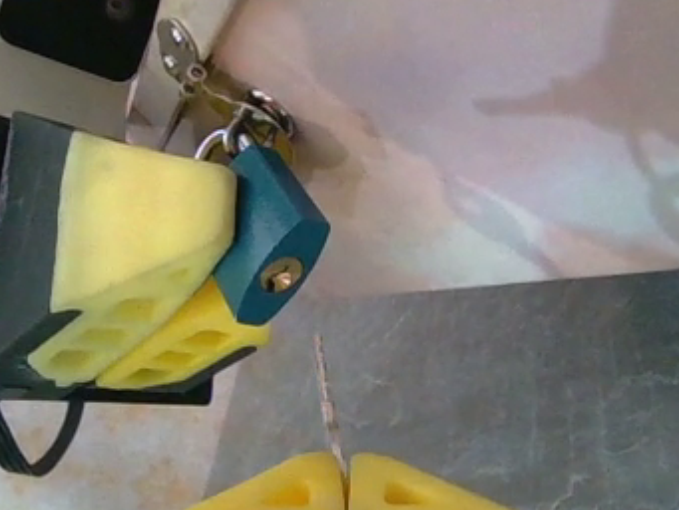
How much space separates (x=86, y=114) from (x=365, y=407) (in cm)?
24.2

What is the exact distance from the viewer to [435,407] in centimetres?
33.4

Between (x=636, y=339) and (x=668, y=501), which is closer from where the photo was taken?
(x=668, y=501)

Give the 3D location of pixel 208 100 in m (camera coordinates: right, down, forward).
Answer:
(-0.028, -0.033, 0.163)

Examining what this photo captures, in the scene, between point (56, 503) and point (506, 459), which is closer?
point (506, 459)

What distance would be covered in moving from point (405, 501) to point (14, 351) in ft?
0.348

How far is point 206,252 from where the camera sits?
0.141 meters

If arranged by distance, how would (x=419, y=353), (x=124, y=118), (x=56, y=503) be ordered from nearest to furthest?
1. (x=124, y=118)
2. (x=419, y=353)
3. (x=56, y=503)

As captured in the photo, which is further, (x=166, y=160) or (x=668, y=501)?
(x=668, y=501)

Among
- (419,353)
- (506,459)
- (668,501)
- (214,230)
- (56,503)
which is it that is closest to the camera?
(214,230)

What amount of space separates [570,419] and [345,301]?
0.262 meters

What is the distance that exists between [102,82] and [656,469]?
7.07 inches

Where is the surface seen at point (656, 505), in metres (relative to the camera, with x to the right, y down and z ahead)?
(0.081, 0.063, 0.200)

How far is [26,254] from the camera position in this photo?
0.157 m

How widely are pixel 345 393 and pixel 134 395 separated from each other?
0.253m

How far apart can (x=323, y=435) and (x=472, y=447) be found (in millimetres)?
178

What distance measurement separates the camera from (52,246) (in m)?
0.149

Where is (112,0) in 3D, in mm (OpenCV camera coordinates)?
(-60, -68, 204)

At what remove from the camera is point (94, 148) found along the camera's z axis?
0.488 feet

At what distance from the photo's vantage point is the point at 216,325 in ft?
0.526

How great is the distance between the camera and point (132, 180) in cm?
14.5

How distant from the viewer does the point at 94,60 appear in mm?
207

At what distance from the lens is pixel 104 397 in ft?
0.655
